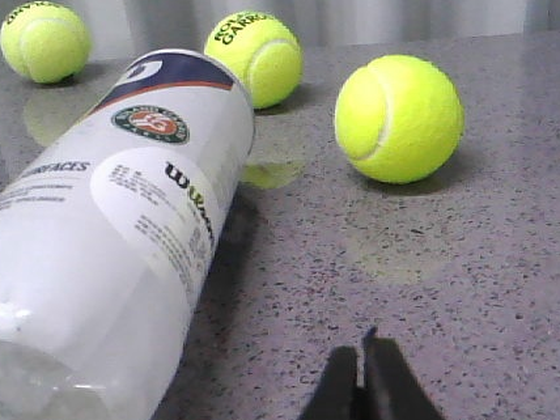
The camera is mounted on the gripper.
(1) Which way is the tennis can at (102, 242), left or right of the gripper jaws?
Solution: Left.
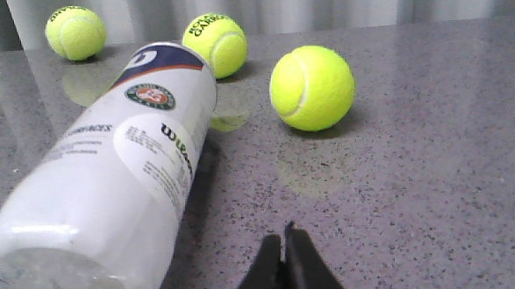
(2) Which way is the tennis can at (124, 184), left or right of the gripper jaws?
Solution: Left.
